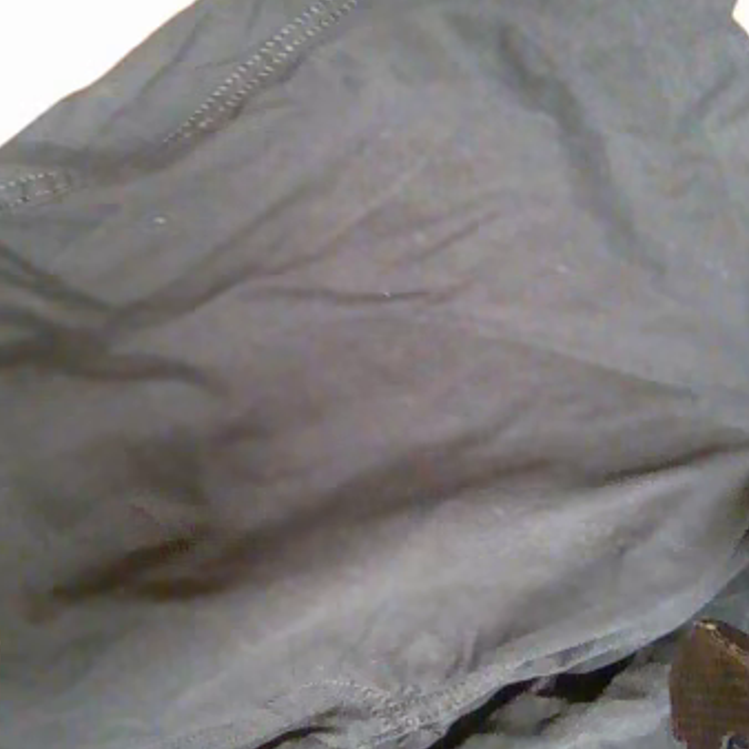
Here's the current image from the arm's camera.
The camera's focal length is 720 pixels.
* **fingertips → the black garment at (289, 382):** 7 in
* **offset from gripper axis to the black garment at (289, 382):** left by 1 in; down by 2 in
